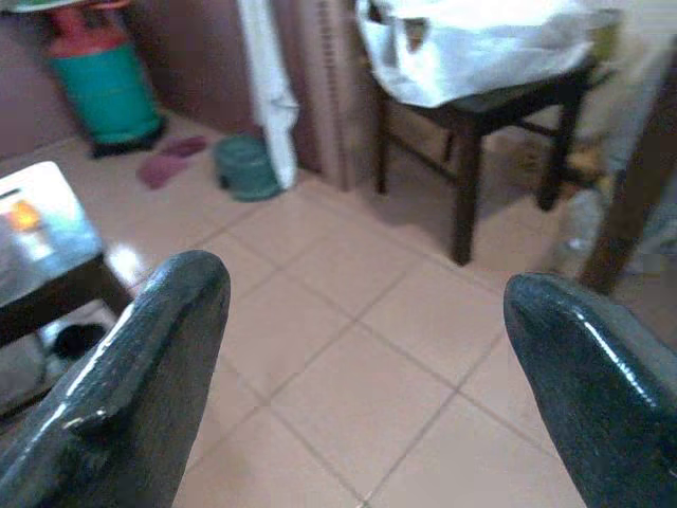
Tell me how far into the scene the chair @ (475, 116) sits, measured from the camera. No need to be exact. Use a full sentence. If something is missing from the image, reply "NOT_FOUND".
The chair @ (475, 116) is at a depth of 811 mm.

